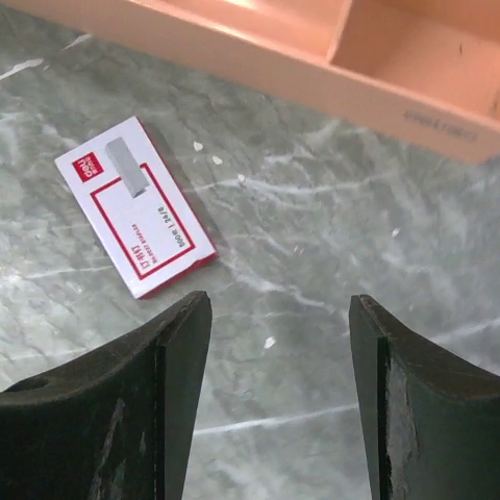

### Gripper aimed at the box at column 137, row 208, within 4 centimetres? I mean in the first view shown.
no

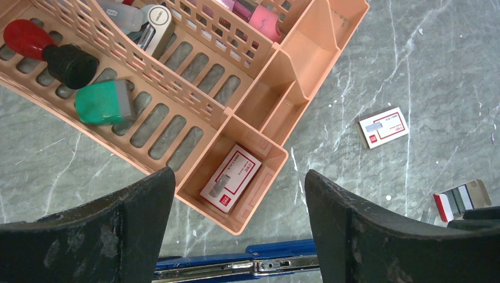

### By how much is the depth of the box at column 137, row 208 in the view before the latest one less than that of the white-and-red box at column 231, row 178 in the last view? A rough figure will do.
9 centimetres

